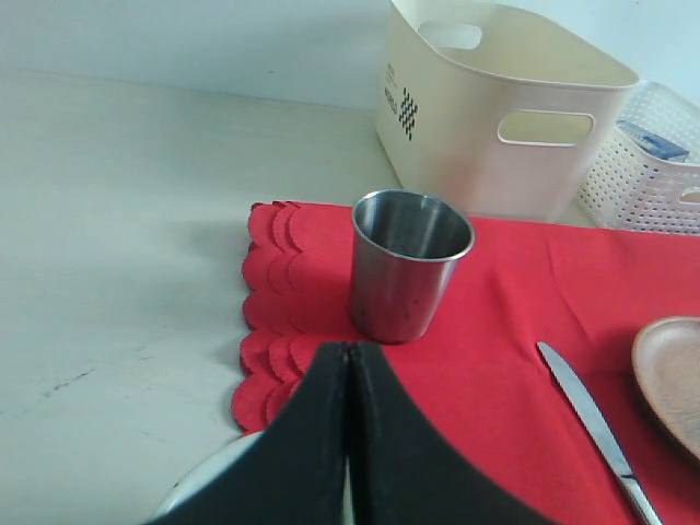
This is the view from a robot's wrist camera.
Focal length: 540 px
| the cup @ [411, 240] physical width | 6.2 centimetres |
